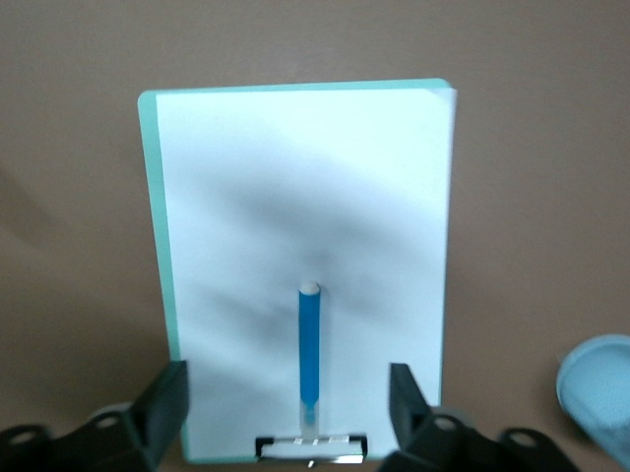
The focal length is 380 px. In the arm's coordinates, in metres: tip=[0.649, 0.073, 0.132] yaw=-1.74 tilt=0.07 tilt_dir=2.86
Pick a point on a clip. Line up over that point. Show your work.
Clip: pixel (311, 449)
Spot straight below the gripper: (302, 282)
Error right in the image ≈ 0.004 m
Error up in the image ≈ -0.149 m
Image right, in the arm's axes = (cos(yaw), sin(yaw)) = (cos(-1.74), sin(-1.74)) = (-0.168, -0.986)
Image up, in the arm's axes = (-sin(yaw), cos(yaw)) = (0.986, -0.168)
Move = error right × image right + error up × image up = 0.004 × (-0.168, -0.986) + (-0.149) × (0.986, -0.168) = (-0.148, 0.021) m
Goal = tip + move = (0.649, 0.073) + (-0.148, 0.021) = (0.501, 0.094) m
Length of the move = √((-0.148)² + 0.021²) = 0.149 m
Already lined up (within 0.02 m)? 0.149 ≥ 0.02, so no
